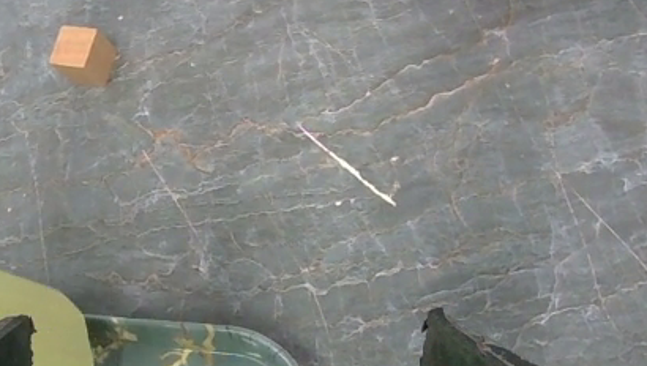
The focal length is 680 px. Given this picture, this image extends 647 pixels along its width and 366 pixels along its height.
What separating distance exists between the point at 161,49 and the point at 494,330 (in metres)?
0.241

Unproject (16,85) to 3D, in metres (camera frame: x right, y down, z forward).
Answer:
(-0.193, -0.061, 0.415)

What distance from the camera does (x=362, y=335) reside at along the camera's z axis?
1.057 feet

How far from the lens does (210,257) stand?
350 millimetres

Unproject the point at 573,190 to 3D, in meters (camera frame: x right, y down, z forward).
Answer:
(0.112, 0.004, 0.328)

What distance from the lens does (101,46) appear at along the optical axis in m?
0.391

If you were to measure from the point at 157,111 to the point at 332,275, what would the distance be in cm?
14.1

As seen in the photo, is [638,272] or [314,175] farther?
[314,175]

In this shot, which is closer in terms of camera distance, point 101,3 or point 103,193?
point 103,193

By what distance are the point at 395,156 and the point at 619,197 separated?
10.1 cm

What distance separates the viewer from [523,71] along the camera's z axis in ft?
1.155

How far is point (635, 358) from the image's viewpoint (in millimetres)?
298

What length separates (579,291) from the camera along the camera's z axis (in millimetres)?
311

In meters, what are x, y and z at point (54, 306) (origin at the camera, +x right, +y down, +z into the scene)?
(-0.116, 0.053, 0.279)

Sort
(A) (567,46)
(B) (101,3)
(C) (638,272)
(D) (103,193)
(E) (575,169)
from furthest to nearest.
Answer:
1. (B) (101,3)
2. (D) (103,193)
3. (A) (567,46)
4. (E) (575,169)
5. (C) (638,272)

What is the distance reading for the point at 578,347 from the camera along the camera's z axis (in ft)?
0.995

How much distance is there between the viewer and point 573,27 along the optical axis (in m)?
0.355

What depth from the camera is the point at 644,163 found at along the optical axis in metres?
0.326

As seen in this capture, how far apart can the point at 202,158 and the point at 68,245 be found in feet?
0.299

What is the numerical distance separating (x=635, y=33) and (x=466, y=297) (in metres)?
0.147

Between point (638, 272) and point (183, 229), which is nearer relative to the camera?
point (638, 272)

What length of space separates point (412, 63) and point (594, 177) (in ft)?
0.339

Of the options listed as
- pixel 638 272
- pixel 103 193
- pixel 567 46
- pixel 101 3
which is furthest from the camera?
pixel 101 3
